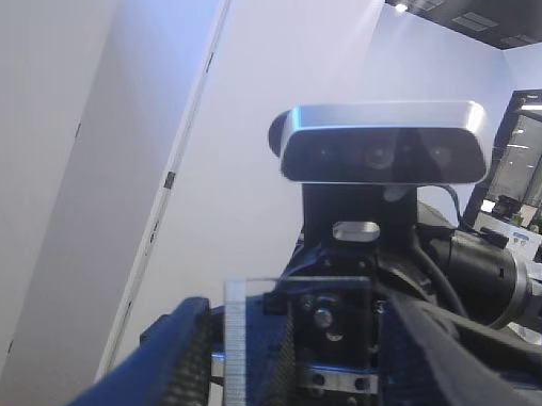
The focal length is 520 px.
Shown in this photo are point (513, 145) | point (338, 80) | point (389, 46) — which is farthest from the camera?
point (513, 145)

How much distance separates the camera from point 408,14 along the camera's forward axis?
404.9 centimetres

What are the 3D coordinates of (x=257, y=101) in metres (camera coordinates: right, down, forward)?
(-0.035, -0.270, 1.397)

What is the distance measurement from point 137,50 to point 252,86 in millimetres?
342

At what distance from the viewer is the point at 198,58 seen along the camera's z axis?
4.370ft

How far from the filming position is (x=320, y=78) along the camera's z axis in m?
1.446

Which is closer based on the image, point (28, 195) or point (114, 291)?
point (114, 291)

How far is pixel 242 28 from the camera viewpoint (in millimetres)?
1343

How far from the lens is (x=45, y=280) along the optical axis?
159.2cm

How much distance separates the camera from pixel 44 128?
1.538 meters

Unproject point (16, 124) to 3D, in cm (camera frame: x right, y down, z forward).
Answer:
(-71.9, -22.4, 151.9)

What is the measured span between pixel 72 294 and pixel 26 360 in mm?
287

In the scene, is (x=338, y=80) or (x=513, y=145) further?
(x=513, y=145)

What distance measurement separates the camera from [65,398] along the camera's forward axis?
59.54 inches

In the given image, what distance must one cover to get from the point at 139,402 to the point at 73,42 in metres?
1.602

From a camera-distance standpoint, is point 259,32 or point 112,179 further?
point 112,179

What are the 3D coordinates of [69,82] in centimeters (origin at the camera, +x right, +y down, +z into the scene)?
(-57.4, -34.5, 152.7)

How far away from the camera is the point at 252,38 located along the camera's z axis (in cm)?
135.7

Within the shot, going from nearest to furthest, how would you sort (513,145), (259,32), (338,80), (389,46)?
(259,32), (338,80), (389,46), (513,145)

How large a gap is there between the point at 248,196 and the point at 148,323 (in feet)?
1.431

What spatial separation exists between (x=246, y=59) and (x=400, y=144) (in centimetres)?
123.2

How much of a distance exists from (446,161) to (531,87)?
4.556 metres

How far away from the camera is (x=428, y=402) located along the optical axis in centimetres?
8.5
